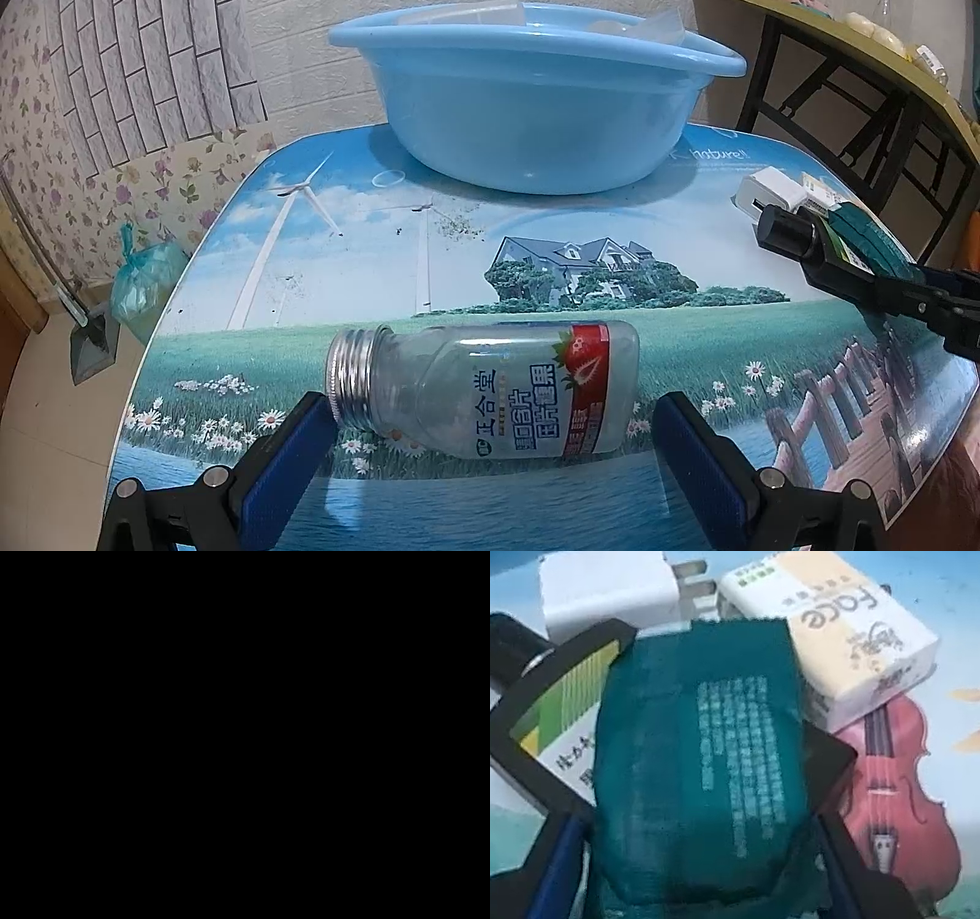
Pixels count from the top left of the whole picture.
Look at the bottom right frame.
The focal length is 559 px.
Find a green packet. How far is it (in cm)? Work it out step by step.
Position in the image: (701, 775)
Endpoints: (592, 779), (808, 782)
Size in pixels = √((808 - 592)² + (782 - 779)²) = 216 px
Real size ≈ 4.7 cm
Distance = focal length × real size / size in pixels = 559 × 4.7 / 216 = 12.2 cm
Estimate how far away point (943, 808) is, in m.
0.15
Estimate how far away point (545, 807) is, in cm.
12.8
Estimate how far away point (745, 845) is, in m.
0.10
